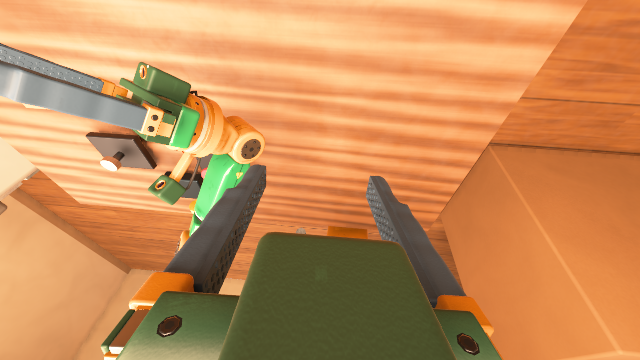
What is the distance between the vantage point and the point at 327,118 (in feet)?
1.596

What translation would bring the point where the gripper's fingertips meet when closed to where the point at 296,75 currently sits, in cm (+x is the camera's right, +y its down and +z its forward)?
(-4.1, -19.1, 25.8)

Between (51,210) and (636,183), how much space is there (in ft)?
14.991

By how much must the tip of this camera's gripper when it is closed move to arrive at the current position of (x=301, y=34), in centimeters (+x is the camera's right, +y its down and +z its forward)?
(-2.8, -23.5, 20.9)

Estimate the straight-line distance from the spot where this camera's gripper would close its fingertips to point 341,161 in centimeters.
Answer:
40.8

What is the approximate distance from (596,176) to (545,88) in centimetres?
55.5

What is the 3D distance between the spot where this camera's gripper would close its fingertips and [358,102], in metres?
0.332

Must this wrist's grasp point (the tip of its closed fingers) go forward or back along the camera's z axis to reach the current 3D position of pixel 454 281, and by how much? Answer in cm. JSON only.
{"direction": "back", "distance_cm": 8.4}

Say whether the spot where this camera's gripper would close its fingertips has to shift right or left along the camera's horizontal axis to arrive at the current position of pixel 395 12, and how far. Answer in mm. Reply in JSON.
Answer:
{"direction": "right", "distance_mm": 113}

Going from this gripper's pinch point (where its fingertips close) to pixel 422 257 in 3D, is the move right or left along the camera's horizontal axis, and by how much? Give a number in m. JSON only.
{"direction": "right", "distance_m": 0.043}

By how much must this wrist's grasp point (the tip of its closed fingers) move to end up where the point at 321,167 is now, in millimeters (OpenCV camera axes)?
(6, -32, 422)

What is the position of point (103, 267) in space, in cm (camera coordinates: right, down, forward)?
(-284.1, 114.8, 307.4)

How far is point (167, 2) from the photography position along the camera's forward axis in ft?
1.187

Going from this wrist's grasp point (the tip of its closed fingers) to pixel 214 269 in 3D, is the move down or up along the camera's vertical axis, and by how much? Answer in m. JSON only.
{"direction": "down", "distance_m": 0.031}

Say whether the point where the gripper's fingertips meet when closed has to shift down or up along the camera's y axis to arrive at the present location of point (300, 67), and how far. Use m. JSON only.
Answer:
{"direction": "up", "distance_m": 0.200}

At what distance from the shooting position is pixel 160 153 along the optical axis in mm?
605

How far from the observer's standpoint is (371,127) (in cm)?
49.3

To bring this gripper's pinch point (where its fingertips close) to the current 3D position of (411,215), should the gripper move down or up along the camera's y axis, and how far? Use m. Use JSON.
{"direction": "down", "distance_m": 0.018}

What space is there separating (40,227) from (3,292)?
1.948 ft

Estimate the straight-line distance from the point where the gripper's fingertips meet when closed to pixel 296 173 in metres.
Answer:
0.451
